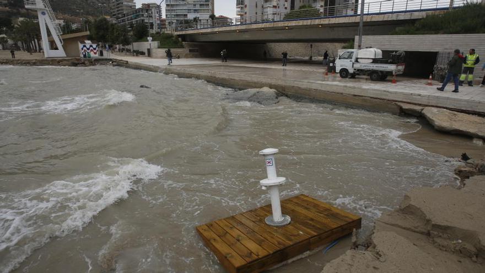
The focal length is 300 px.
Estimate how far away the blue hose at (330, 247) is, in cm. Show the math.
Edges: (323, 252), (338, 240)
True span ≈ 27.1 cm
Span in pixels = sqrt((338 - 323)^2 + (252 - 240)^2) = 19 px
Depth = focal length * true span / span in pixels = 300 * 27.1 / 19 = 427.9 cm
